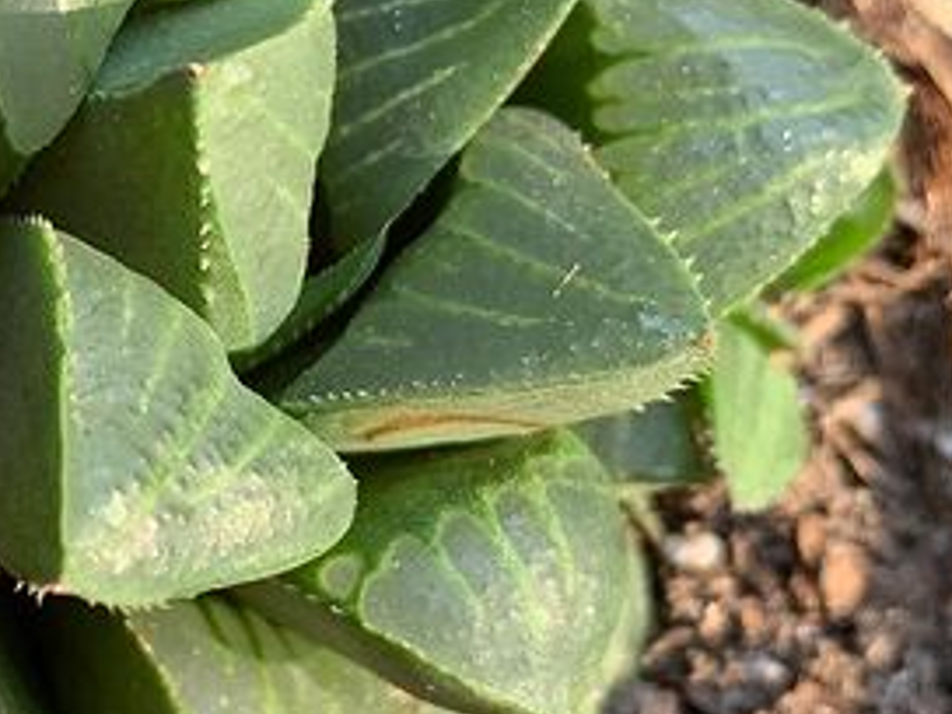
the dark green leaf at x=509, y=306 how wide
11 millimetres
What distance is the dark green leaf at x=509, y=306 from the camera at?
160 millimetres
